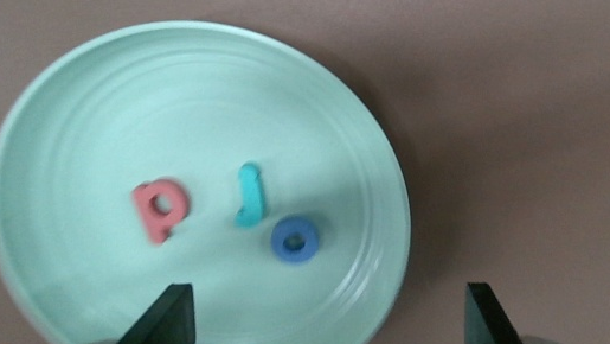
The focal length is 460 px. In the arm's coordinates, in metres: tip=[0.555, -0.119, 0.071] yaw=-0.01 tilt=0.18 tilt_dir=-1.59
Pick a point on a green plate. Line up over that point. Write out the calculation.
Green plate: at (72, 103)
Where the gripper would land: (339, 208)
Error right in the image: about -0.121 m
Error up in the image: about 0.058 m
Image right, in the arm's axes = (cos(yaw), sin(yaw)) = (cos(-0.01), sin(-0.01)) = (1.000, -0.010)
Image up, in the arm's axes = (-sin(yaw), cos(yaw)) = (0.010, 1.000)
Move = error right * image right + error up * image up = -0.121 * (1.000, -0.010) + 0.058 * (0.010, 1.000) = (-0.120, 0.059) m
New position = tip + move = (0.555, -0.119) + (-0.120, 0.059) = (0.435, -0.060) m
Distance to move = sqrt((-0.120)^2 + 0.059^2) = 0.134 m
Already lined up (within 0.02 m)? 0.134 >= 0.02, so no
